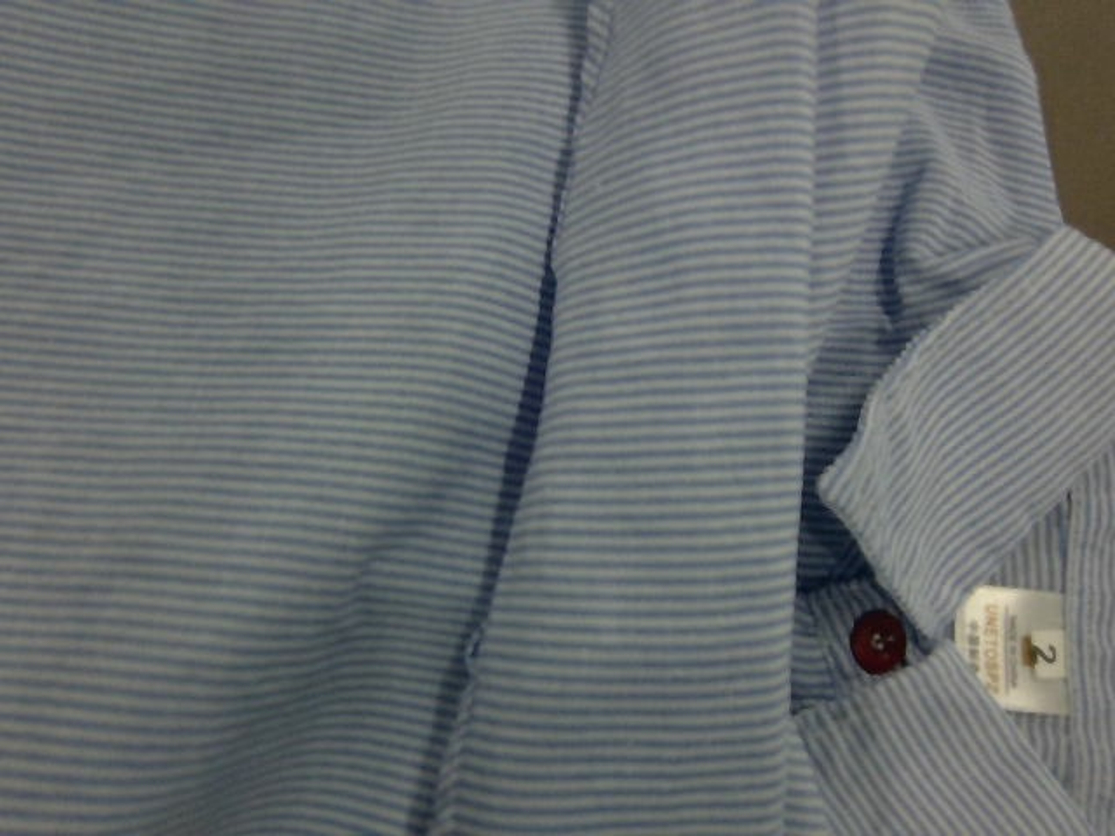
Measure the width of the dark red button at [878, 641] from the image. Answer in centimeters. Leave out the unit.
1.2

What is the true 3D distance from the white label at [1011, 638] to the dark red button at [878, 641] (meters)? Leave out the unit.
0.033

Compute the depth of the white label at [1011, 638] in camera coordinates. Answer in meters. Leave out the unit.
0.172

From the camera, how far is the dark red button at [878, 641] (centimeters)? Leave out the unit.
16.3

